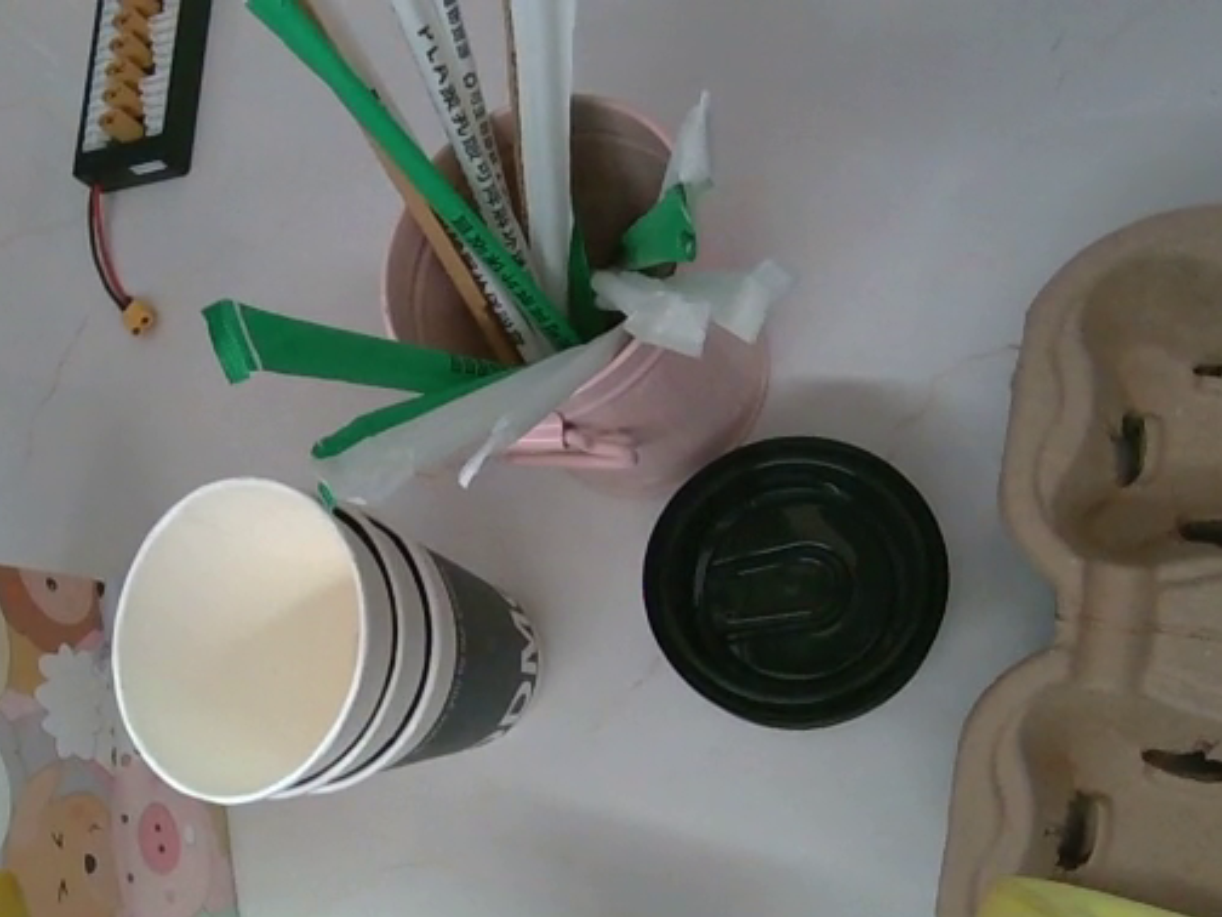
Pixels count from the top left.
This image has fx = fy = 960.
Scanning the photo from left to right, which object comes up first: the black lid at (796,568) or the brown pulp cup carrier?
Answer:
the black lid
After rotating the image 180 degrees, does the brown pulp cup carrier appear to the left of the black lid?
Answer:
yes
